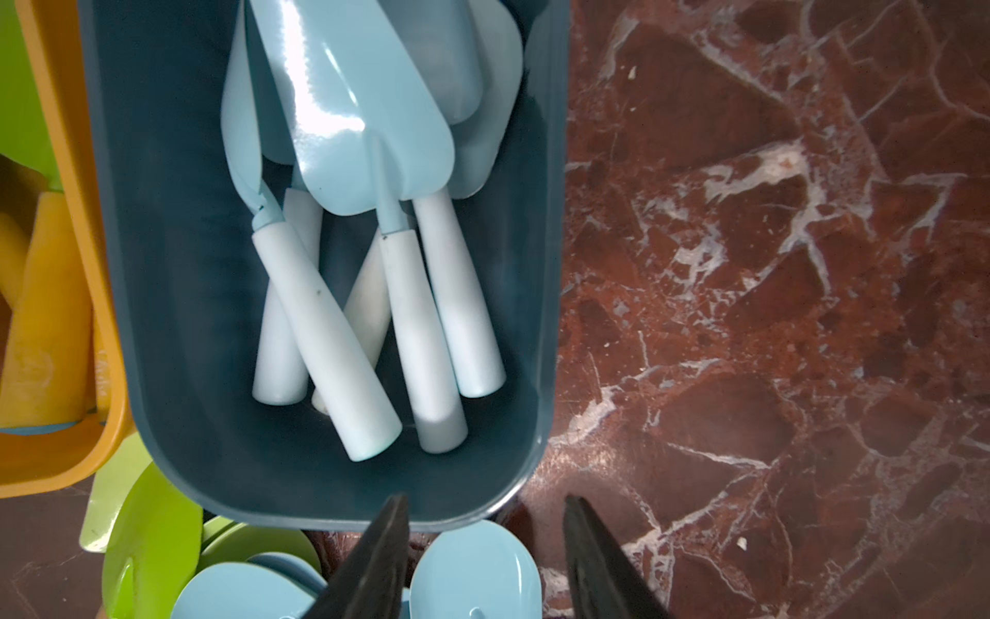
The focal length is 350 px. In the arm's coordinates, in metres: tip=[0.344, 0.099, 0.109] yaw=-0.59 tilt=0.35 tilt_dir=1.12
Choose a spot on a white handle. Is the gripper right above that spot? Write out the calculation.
White handle: pixel (479, 370)
Where the gripper would land: (496, 392)
Offset right in the image ≈ -0.007 m
Offset up in the image ≈ 0.014 m
Image right, in the arm's axes = (cos(yaw), sin(yaw)) = (cos(-0.59), sin(-0.59)) = (0.831, -0.556)
Image up, in the arm's axes = (-sin(yaw), cos(yaw)) = (0.556, 0.831)
Move = offset right * image right + offset up * image up = -0.007 * (0.831, -0.556) + 0.014 * (0.556, 0.831) = (0.002, 0.016) m
New position = tip + move = (0.344, 0.099) + (0.002, 0.016) = (0.346, 0.115) m
Length of the move = sqrt(0.002^2 + 0.016^2) = 0.016 m
Lined up (within 0.02 m)? 0.016 < 0.02, so yes
